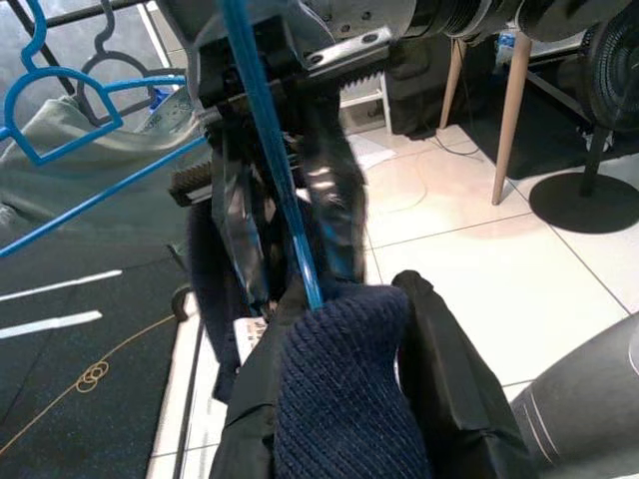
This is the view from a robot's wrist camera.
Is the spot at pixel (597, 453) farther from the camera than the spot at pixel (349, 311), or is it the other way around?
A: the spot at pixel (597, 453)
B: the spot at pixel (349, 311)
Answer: A: the spot at pixel (597, 453)
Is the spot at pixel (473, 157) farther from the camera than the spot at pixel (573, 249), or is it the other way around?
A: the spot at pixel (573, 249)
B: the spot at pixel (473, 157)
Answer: B: the spot at pixel (473, 157)
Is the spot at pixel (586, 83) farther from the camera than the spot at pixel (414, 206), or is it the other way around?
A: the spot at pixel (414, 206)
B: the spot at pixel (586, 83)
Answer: A: the spot at pixel (414, 206)
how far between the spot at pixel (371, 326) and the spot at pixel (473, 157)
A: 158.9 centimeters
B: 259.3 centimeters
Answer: A: 158.9 centimeters
